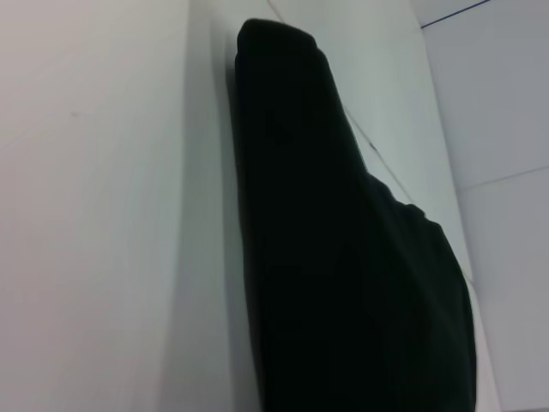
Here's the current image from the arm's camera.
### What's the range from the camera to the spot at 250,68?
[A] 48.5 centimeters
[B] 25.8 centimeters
B

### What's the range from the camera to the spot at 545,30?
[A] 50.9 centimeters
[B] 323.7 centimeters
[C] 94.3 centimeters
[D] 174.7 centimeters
C

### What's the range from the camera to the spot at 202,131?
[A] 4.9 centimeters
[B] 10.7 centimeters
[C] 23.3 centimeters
C

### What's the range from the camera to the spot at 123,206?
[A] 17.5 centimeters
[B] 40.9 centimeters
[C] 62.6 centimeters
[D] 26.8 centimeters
A

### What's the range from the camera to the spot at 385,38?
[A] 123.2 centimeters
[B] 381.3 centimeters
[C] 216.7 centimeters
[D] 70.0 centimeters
D

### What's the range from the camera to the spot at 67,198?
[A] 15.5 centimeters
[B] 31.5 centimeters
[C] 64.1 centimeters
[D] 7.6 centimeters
A

